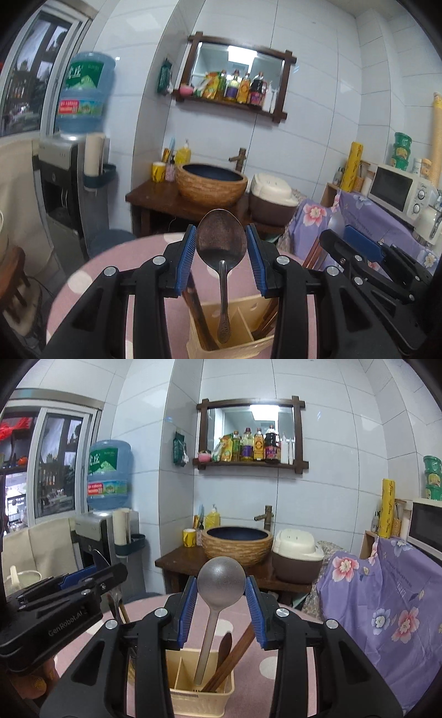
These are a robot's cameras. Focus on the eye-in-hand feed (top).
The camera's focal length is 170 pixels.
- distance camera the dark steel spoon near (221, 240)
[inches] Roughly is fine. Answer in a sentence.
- The distance between the lens and the dark steel spoon near (221, 240) is 5 inches.
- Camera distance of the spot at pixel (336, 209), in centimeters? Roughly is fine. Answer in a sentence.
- In this image, the depth of the spot at pixel (336, 209) is roughly 93 centimeters.
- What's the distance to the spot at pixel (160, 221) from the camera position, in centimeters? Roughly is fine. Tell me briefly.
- The spot at pixel (160, 221) sits 89 centimeters from the camera.
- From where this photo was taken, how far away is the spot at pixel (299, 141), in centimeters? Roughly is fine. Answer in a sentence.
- The z-distance from the camera to the spot at pixel (299, 141) is 109 centimeters.
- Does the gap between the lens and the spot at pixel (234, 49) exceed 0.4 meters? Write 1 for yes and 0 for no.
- 1
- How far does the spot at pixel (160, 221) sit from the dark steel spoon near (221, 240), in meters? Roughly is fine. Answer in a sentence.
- The vector from the dark steel spoon near (221, 240) to the spot at pixel (160, 221) has a length of 0.86 meters.
